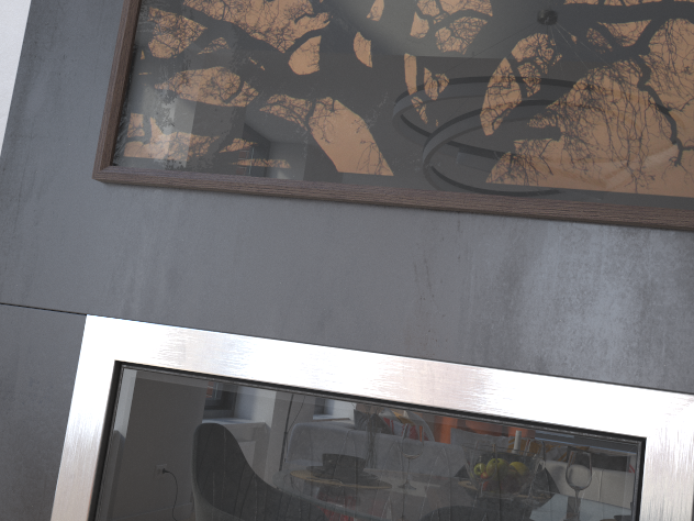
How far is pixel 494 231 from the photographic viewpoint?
1507 millimetres

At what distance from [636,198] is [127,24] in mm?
937

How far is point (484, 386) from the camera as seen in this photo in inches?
58.1

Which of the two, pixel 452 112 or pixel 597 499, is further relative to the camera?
pixel 452 112

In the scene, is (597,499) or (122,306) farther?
(122,306)

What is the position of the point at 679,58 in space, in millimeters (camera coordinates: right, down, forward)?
(499, -303, 1442)

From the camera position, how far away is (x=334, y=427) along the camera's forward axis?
5.09 feet

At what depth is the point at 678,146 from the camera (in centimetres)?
143

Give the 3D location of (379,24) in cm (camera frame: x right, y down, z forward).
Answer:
(5, -39, 160)

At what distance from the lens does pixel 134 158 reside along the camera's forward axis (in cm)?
170

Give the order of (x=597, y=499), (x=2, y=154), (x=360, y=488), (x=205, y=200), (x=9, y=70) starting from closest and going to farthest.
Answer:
(x=597, y=499), (x=360, y=488), (x=205, y=200), (x=2, y=154), (x=9, y=70)

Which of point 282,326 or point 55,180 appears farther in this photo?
point 55,180

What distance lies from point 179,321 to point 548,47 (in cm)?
75

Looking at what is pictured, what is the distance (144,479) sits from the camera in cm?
164

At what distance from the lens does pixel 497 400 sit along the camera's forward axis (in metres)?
1.47

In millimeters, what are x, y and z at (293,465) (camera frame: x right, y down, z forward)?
(-84, 324, 1565)

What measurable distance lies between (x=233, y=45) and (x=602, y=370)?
2.69 feet

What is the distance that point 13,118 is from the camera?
181cm

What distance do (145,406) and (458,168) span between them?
0.66 meters

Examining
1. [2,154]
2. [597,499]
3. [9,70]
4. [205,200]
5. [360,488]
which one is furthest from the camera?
[9,70]

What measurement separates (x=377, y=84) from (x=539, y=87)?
265mm

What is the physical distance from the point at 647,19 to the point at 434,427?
703 mm

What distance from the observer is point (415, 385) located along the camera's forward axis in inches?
59.3
